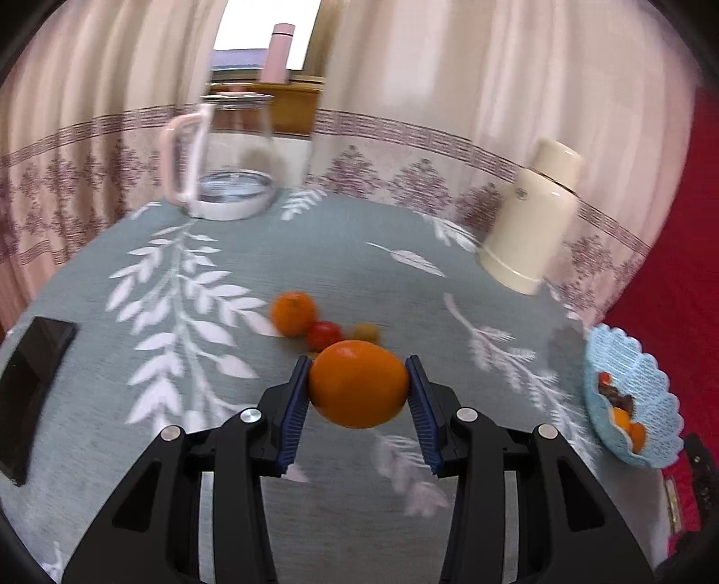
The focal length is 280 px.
the small yellow fruit at (366, 332) compared to the cream thermos at (530, 219), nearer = small yellow fruit
more distant: the surface at (269, 90) or the red tomato at (324, 334) = surface at (269, 90)
direct distance the surface at (322, 427)–the small yellow fruit at (366, 332) (millimetres) = 84
the surface at (322, 427) camera depth (millimetres) = 168
